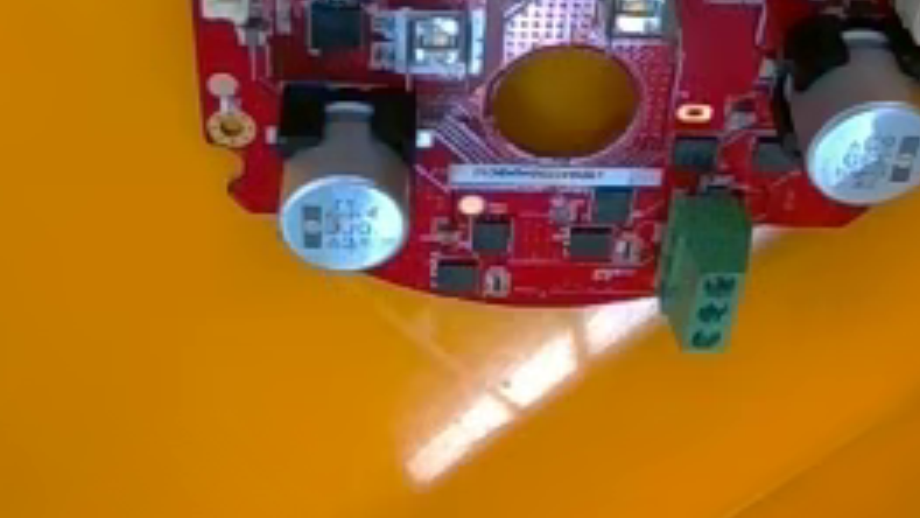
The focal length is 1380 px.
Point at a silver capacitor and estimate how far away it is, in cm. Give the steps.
Position in the image: (348, 197)
Edge pixels: (344, 103), (344, 271)
Size in the image = 271 − 103 = 168 px
Real size ≈ 2.1 cm
Distance = focal length × real size ÷ size in the image = 1380 × 2.1 ÷ 168 = 17.2 cm
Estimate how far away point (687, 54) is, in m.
0.170
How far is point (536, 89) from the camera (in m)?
0.176
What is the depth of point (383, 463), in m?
0.218
